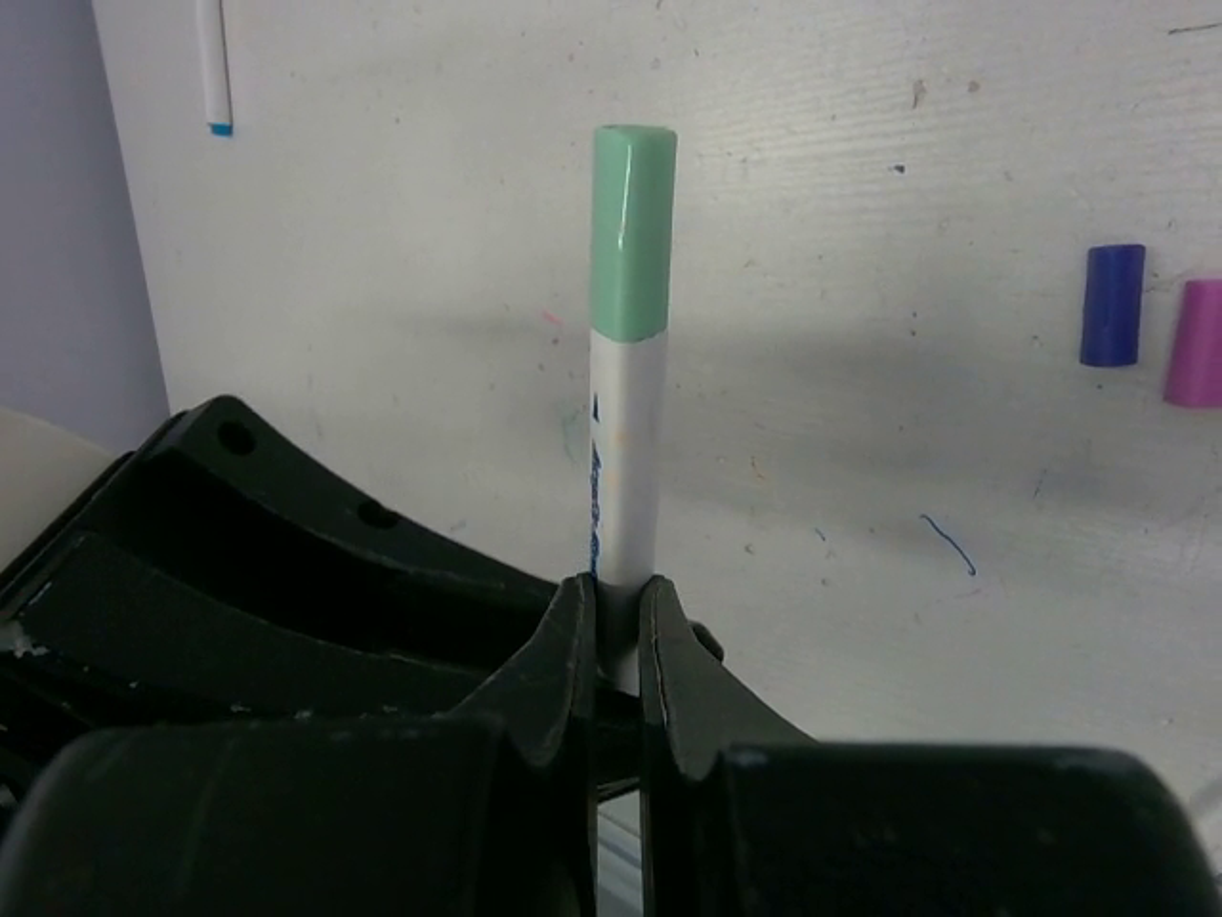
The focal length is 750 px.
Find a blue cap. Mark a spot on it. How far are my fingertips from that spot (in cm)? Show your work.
Where the fingertips would meet: at (619, 560), depth ≈ 14.9 cm
Blue cap: at (1114, 266), depth ≈ 18.5 cm
Ahead = object depth − fingertip depth = 18.5 − 14.9 = 3.6 cm
Right of the fingertips ≈ 12.3 cm
Down from the fingertips ≈ -6.9 cm
Straight-line distance = √(ahead² + right² + down²) = √(3.6² + 12.3² + (-6.9)²) = 14.6 cm
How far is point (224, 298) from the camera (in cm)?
53.0
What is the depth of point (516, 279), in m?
0.333
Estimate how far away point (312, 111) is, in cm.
40.8
